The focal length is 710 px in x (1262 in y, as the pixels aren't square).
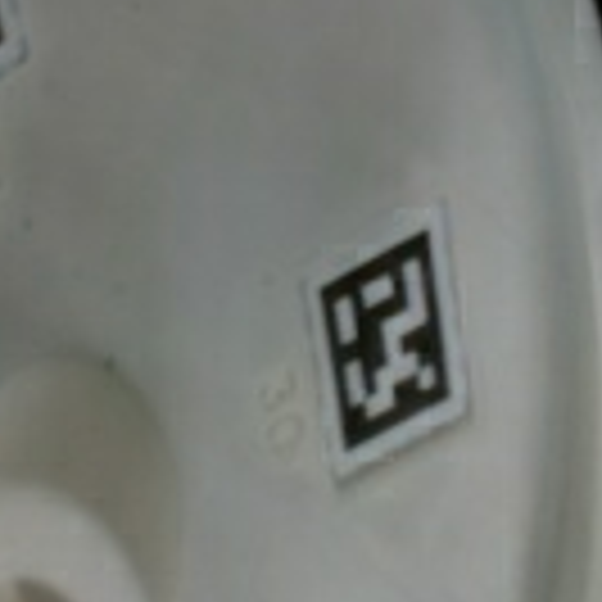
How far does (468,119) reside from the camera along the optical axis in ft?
0.411

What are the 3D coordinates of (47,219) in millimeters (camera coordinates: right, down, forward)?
(-44, -8, 123)

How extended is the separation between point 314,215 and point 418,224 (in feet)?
0.061

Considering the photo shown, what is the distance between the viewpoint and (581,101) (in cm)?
12.0

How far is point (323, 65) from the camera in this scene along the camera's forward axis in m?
0.121

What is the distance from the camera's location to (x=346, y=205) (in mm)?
127

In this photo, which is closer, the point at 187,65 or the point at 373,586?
the point at 187,65

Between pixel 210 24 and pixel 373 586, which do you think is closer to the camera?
pixel 210 24

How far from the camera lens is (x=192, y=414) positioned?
13.2 cm

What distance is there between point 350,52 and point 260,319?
0.102ft

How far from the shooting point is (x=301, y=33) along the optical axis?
0.120 metres

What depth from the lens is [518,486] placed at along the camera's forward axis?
0.139 m

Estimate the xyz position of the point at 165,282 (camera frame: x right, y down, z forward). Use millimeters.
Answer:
(-24, -2, 127)

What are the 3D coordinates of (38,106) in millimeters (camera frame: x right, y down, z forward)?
(-45, -19, 119)

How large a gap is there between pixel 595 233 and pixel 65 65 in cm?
9.0

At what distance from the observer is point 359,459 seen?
0.136m

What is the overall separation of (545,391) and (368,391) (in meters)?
0.032

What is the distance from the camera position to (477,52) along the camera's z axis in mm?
123

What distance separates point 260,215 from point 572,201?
53 mm
